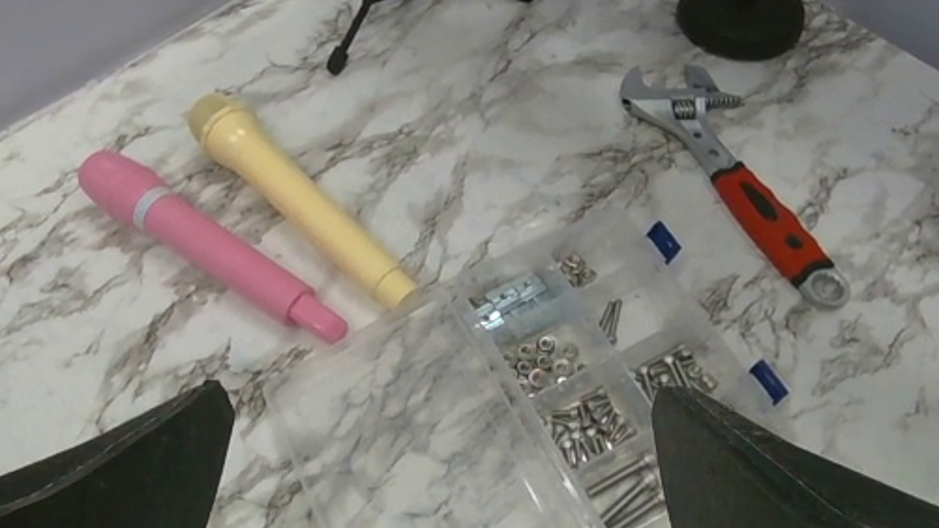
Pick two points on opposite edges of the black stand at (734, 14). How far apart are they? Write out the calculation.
True size ≈ 10.9 cm
Edge pixels: (680, 25), (800, 3)
Apparent size = √((800 − 680)² + (25 − 3)²) = 122 px
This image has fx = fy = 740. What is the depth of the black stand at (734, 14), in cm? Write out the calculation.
Distance = focal length × true size ÷ apparent size = 740 × 10.9 ÷ 122 = 66.1 cm
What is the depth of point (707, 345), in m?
0.49
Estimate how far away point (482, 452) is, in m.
0.47
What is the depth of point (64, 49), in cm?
59.7
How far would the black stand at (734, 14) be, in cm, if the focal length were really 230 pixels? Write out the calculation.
Distance = focal length × true size ÷ apparent size = 230 × 10.9 ÷ 122 = 20.5 cm
